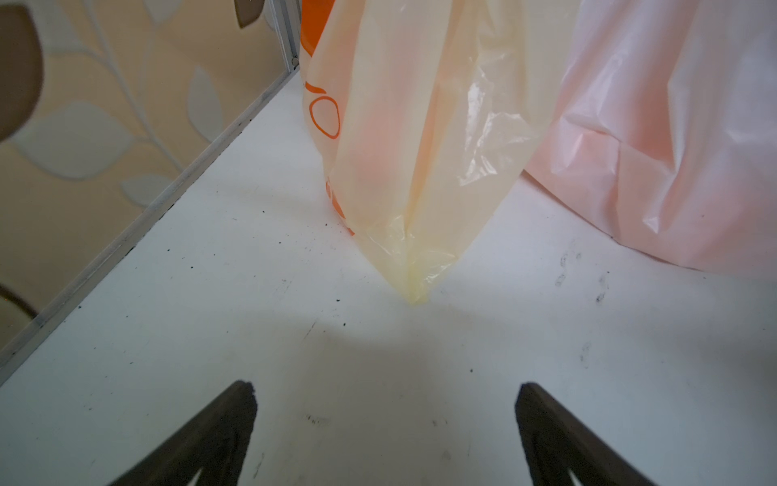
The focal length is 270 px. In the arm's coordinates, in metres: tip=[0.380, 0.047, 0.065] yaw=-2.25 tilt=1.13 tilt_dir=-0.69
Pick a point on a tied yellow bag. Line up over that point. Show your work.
Tied yellow bag: pixel (433, 79)
Going straight down, the gripper lands at: (384, 418)
Gap right in the picture ≈ 0.017 m
Gap up in the picture ≈ 0.103 m
Picture right, in the arm's axes = (cos(yaw), sin(yaw)) = (cos(-2.25), sin(-2.25)) = (-0.628, -0.778)
Picture up, in the arm's axes = (-sin(yaw), cos(yaw)) = (0.778, -0.628)
Move = gap right · picture right + gap up · picture up = 0.017 · (-0.628, -0.778) + 0.103 · (0.778, -0.628) = (0.069, -0.078) m
Target = tip + move = (0.380, 0.047) + (0.069, -0.078) = (0.449, -0.031) m
Length of the move = √(0.069² + (-0.078)²) = 0.104 m
Lined up before the move (within 0.02 m)? 0.104 ≥ 0.02, so no
